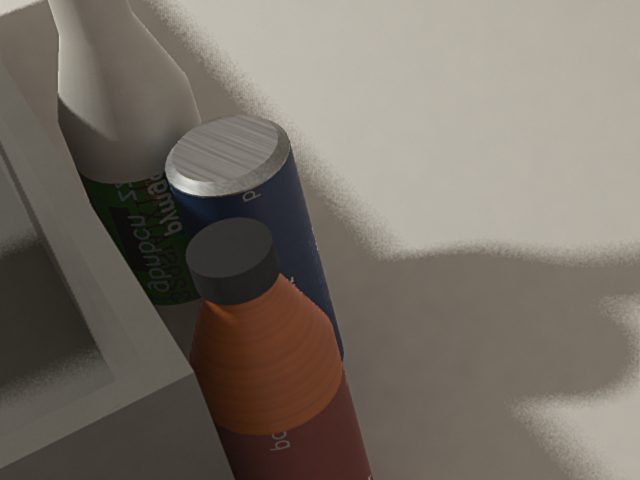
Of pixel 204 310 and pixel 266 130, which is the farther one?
pixel 266 130

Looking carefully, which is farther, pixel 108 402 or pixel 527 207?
pixel 527 207

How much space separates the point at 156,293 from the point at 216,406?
15.5cm

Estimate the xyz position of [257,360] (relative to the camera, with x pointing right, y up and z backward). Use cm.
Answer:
(-2.1, -4.1, -43.7)

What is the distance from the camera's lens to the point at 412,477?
549 millimetres

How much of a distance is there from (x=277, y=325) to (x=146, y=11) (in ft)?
1.676

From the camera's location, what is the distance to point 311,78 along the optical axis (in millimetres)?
795

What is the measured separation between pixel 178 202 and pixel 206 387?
0.104m

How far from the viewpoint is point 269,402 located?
17.39 inches

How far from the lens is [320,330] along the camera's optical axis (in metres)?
0.452

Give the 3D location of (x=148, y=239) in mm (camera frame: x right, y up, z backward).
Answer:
(-77, 0, -574)

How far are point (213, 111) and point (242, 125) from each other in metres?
0.257

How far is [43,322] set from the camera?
66.6 centimetres

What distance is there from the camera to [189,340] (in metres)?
0.617

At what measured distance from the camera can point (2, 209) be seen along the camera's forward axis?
0.748 metres

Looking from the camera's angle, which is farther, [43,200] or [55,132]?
[55,132]

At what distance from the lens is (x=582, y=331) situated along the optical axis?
0.593 m
